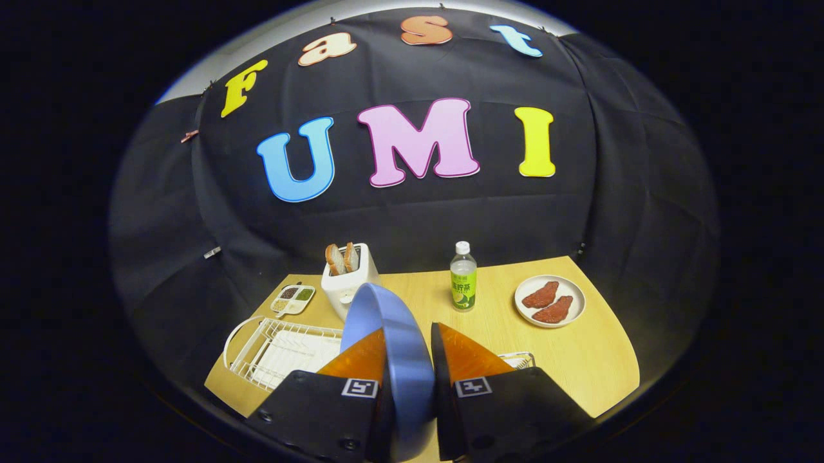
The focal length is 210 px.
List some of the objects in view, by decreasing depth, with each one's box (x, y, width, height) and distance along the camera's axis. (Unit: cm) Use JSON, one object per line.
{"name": "white divided sauce dish", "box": [270, 284, 46, 34], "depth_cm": 57.9}
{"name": "colorful letter cutout", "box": [357, 98, 123, 90], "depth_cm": 53.2}
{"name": "white round plate", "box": [514, 275, 71, 52], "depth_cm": 53.1}
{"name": "colorful letter cutout", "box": [257, 117, 78, 86], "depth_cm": 52.4}
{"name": "colorful letter cutout", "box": [514, 107, 42, 70], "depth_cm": 52.3}
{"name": "bread slice", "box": [344, 242, 15, 30], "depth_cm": 49.6}
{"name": "bread slice", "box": [325, 244, 22, 32], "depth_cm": 48.6}
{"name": "brown meat piece", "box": [522, 281, 37, 27], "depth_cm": 47.7}
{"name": "green labeled plastic bottle", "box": [450, 241, 27, 70], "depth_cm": 44.4}
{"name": "white toaster", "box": [321, 243, 60, 79], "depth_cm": 42.7}
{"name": "brown meat piece", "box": [532, 296, 41, 27], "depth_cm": 41.2}
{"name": "white wire dish rack", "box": [223, 316, 119, 76], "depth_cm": 39.3}

